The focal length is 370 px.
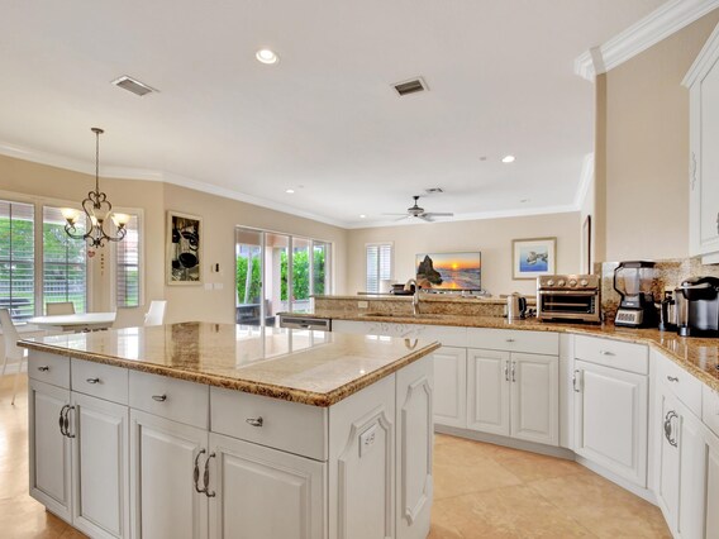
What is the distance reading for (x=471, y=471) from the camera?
2360 millimetres

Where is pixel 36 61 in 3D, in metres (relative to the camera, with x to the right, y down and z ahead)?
(-2.25, -1.45, 2.69)

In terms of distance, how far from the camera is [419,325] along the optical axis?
297 centimetres

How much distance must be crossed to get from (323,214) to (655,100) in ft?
22.5

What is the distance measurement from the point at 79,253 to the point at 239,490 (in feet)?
16.8

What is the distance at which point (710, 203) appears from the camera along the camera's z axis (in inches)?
70.9

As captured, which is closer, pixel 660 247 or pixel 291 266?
pixel 660 247

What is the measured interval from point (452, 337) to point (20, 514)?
2.70 m

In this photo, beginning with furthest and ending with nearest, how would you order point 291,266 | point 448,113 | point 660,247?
point 291,266 → point 448,113 → point 660,247

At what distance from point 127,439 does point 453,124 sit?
137 inches

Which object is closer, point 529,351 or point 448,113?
point 529,351

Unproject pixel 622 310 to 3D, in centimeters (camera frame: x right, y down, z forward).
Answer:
(174, 27, 238)

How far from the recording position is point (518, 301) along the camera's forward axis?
9.87 ft

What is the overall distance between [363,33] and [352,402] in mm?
2211

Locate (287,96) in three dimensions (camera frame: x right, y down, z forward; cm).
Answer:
(-59, -144, 311)

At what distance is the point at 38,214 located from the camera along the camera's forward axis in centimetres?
467

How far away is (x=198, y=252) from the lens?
593cm

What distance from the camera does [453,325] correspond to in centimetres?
282

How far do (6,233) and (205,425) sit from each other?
4844 mm

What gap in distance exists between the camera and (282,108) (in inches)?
131

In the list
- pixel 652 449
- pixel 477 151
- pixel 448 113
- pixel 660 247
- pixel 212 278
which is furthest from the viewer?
pixel 212 278

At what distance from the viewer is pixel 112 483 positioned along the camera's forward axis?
156cm
